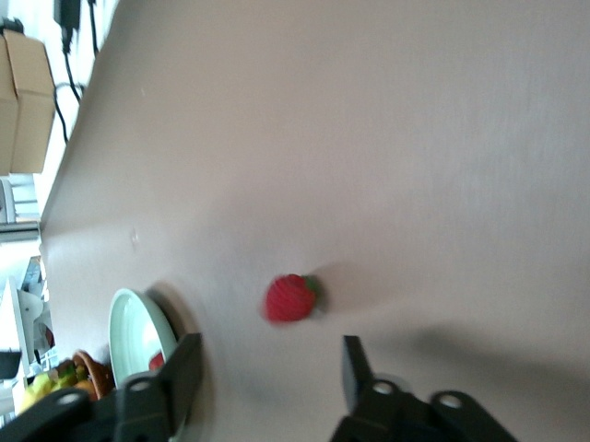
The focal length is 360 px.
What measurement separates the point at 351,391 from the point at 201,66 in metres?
0.303

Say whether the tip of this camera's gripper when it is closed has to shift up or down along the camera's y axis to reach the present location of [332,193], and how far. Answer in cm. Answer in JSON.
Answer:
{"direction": "up", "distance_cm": 7.8}

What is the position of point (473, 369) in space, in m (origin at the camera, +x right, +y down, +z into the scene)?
(0.084, 0.071, 0.170)

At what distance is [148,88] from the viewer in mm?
407

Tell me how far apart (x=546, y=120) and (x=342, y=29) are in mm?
123

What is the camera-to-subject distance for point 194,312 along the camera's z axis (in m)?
0.369

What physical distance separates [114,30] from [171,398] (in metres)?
0.512

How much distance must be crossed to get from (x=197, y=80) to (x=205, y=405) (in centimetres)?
32.5

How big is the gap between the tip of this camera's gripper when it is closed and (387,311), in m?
0.073

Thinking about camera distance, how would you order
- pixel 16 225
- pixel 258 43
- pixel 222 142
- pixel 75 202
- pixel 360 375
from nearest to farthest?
pixel 360 375
pixel 258 43
pixel 222 142
pixel 75 202
pixel 16 225

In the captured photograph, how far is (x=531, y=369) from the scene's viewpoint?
0.152m

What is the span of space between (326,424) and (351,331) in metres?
0.075

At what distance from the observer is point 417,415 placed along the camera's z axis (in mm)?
106

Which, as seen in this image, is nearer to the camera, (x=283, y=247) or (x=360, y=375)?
(x=360, y=375)

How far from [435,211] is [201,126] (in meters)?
0.235

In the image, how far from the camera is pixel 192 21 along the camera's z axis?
330 millimetres

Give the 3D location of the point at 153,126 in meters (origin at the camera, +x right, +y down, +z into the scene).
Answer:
(-0.164, -0.109, 0.404)

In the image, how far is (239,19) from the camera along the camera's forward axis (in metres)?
0.278

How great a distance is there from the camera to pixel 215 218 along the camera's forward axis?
325 millimetres

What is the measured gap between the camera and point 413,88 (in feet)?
0.591

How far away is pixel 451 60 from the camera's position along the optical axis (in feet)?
0.543

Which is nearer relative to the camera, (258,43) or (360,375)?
(360,375)

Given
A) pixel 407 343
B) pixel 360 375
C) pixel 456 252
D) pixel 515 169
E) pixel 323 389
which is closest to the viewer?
pixel 360 375

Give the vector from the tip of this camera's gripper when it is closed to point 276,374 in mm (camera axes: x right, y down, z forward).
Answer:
(-6, 59, 115)

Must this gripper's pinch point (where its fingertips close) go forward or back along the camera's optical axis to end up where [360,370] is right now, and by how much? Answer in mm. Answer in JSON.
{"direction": "back", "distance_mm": 40}

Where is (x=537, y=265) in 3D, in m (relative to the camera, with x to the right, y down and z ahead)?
(0.100, 0.018, 0.147)

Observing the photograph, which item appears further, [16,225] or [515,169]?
[16,225]
